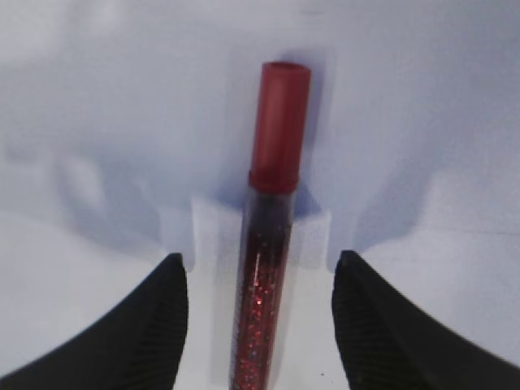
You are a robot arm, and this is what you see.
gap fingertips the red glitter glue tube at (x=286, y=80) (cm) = 5.6
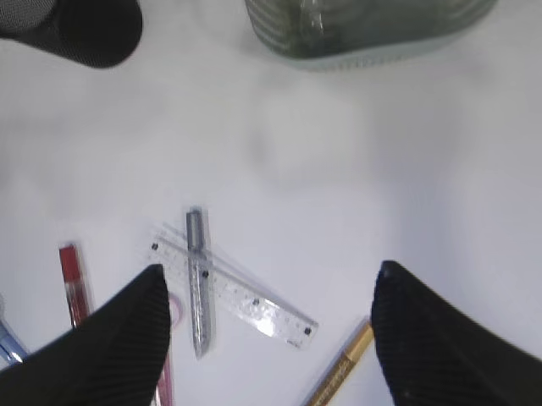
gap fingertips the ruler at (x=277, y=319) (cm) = 25.3
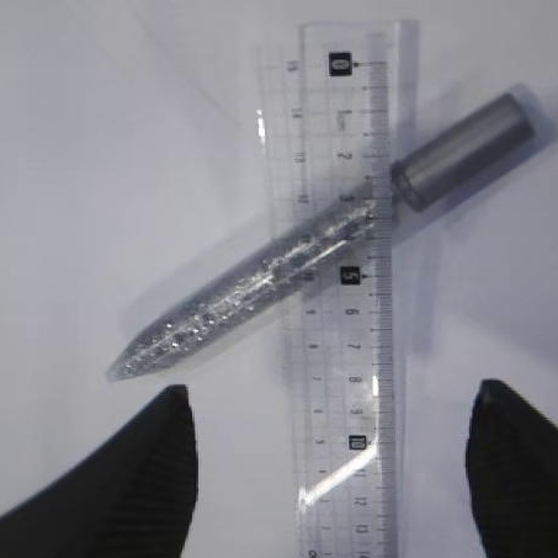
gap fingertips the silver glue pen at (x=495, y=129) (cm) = 7.2
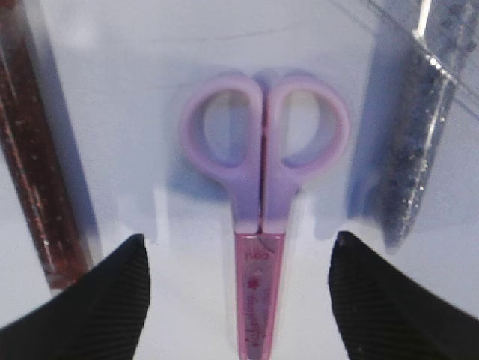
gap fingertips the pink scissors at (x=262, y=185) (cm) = 2.1
